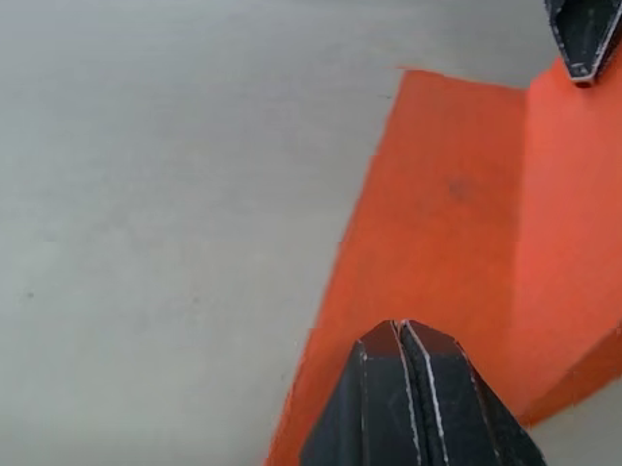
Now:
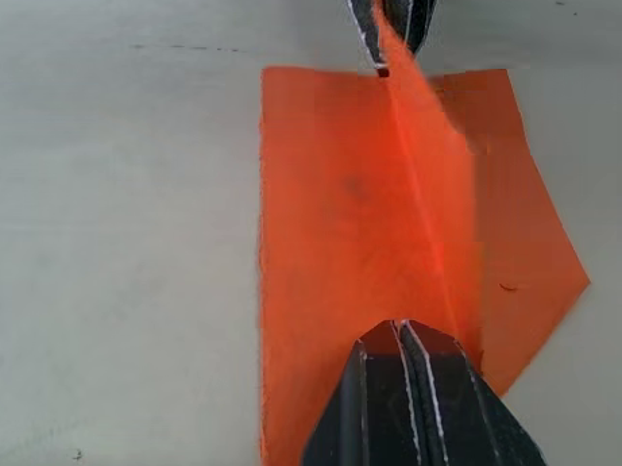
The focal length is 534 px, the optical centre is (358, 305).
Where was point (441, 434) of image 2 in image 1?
on the gripper
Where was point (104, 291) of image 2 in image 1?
hidden
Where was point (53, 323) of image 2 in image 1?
hidden
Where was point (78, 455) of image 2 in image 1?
out of view
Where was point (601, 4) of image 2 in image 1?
out of view
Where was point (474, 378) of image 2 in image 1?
on the gripper
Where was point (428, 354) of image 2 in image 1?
on the gripper
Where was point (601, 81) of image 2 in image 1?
out of view
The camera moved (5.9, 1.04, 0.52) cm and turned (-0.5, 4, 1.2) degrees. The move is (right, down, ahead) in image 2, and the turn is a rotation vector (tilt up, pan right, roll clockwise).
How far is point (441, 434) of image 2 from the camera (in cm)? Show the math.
Same point in image 1: it moves with the camera, so can't triangulate
Depth ≈ 6.4 cm
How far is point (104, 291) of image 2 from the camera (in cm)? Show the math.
Same point in image 1: hidden, so can't triangulate
Depth ≈ 10.2 cm
